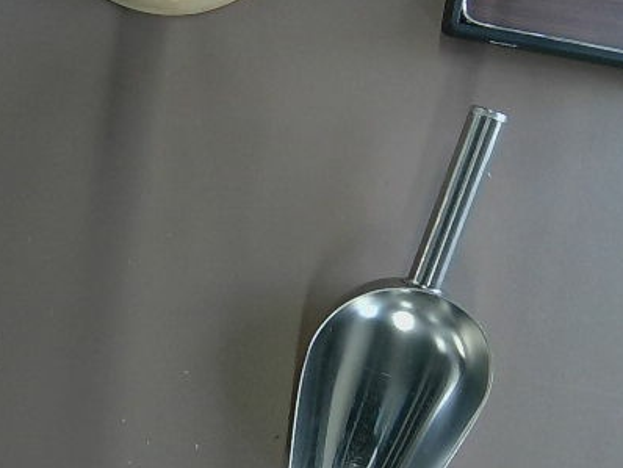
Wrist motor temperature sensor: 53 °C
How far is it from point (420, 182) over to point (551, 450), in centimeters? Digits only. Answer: 17.4
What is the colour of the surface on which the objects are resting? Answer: Greyish brown
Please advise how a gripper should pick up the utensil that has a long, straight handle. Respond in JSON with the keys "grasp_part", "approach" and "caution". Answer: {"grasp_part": "handle", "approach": "Descend from above and close the jaws across the handle's narrow width.", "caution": "Grip firmly, as the smooth surface may slip or rotate."}
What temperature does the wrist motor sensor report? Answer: The wrist motor temperature sensor reports 53 °C.
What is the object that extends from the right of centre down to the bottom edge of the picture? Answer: A metal scoop
